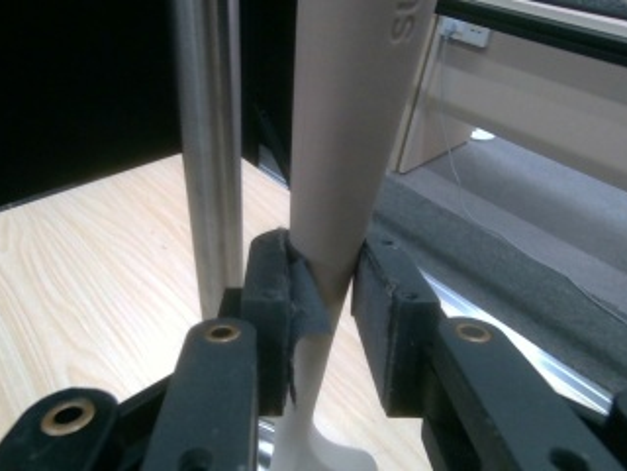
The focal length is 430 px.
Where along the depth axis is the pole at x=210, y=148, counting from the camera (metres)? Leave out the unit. 0.127
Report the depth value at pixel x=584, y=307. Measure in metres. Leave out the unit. 1.525
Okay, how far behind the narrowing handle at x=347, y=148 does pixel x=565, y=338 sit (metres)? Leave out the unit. 1.336
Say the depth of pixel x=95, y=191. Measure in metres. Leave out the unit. 0.581
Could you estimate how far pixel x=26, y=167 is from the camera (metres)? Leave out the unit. 0.813
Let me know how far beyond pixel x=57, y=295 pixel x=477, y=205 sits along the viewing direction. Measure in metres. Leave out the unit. 1.486
